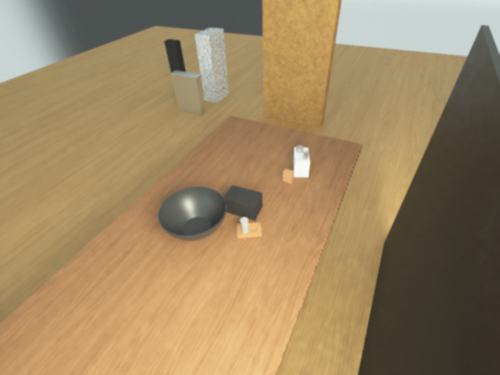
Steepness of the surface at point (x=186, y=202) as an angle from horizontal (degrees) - 55°
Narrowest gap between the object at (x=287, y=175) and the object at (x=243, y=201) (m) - 0.169 m
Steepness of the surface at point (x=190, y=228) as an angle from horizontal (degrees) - 0°
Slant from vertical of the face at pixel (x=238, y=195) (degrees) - 90°
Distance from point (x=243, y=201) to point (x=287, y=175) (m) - 0.250 m
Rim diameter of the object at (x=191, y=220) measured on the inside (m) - 0.222 m
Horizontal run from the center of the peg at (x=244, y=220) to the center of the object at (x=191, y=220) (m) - 0.174 m
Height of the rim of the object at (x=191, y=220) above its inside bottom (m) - 0.093 m
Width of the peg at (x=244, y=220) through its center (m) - 0.026 m
